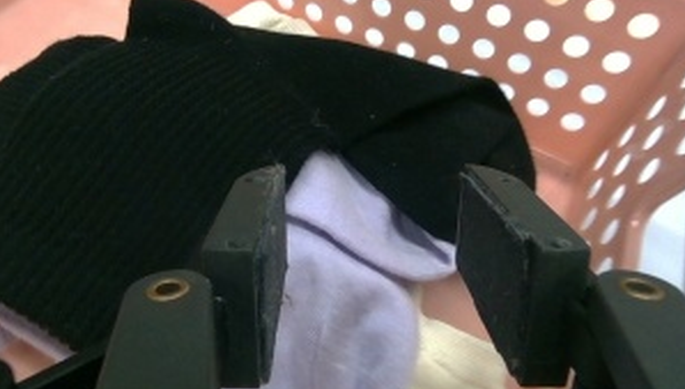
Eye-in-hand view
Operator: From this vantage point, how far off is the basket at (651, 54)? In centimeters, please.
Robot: Around 17.2 cm.
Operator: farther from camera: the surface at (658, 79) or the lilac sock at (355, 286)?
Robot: The surface at (658, 79), I'd say.
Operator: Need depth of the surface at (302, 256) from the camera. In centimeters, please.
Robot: It's roughly 15.0 cm from the lens.
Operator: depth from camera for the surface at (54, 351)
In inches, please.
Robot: 5.0 in from the camera.
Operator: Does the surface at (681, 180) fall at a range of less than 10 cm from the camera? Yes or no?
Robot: no
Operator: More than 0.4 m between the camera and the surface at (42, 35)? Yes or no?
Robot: no
